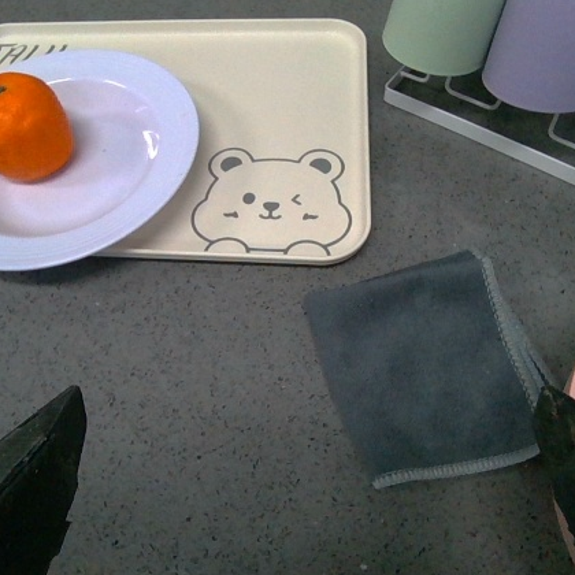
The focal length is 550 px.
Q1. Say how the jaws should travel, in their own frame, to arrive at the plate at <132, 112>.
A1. 10.8 cm to the left, 3.6 cm down and 37.5 cm forward

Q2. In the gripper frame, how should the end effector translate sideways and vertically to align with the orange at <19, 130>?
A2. 17.1 cm to the left and 3.0 cm down

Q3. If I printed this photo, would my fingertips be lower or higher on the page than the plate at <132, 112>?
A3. lower

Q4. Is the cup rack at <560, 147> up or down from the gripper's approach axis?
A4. down

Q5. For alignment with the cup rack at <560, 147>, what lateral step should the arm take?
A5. 21.7 cm to the right

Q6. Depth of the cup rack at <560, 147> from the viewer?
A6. about 39.8 cm

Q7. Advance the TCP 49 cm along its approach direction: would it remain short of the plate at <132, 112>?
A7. no

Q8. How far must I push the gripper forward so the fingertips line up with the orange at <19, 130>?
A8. about 30.0 cm

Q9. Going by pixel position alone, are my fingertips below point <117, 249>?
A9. yes

